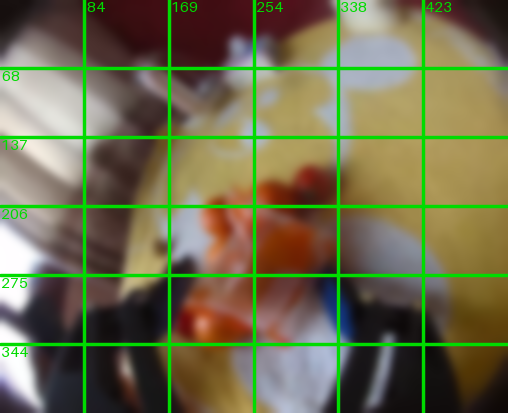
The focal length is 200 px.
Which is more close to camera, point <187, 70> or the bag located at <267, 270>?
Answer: That would be the bag located at <267, 270>.
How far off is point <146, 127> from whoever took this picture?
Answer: Point <146, 127> sits about 709 mm away.
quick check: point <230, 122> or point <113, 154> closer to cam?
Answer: Point <230, 122> is the nearer one.
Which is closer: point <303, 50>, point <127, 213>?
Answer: The closer one is point <303, 50>.
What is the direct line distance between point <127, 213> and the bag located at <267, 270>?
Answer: About 636 mm apart.
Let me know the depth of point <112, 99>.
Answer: I'd estimate 556 mm.
